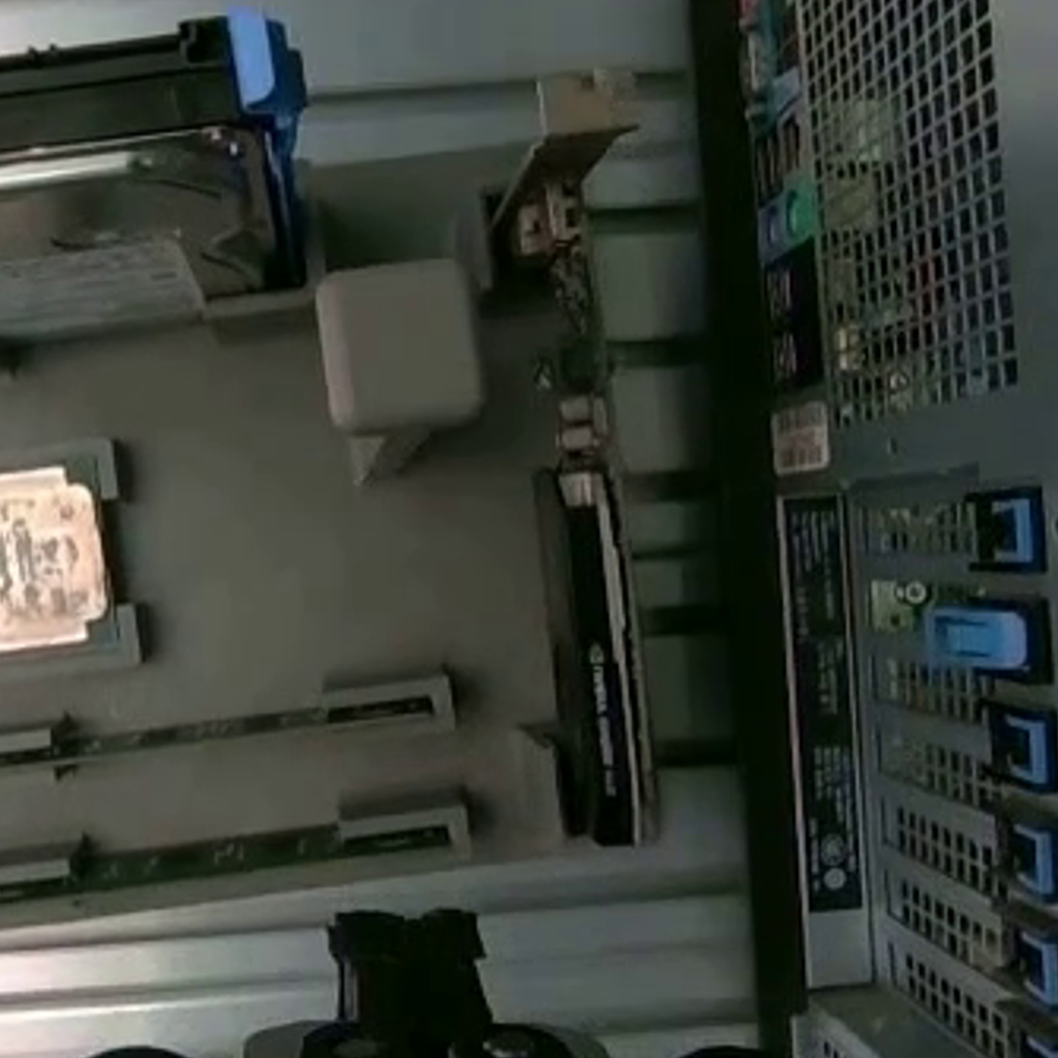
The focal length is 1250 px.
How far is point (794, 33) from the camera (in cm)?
31.4
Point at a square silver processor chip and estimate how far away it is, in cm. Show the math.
Location: (20, 532)
Opposite edges: (13, 473), (37, 645)
Apparent size = sqrt((37 - 13)^2 + (645 - 473)^2) = 174 px
Real size: about 4.9 cm
Depth = focal length * real size / apparent size = 1250 * 4.9 / 174 = 35.2 cm
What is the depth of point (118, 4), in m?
0.364
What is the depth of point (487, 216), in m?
0.323
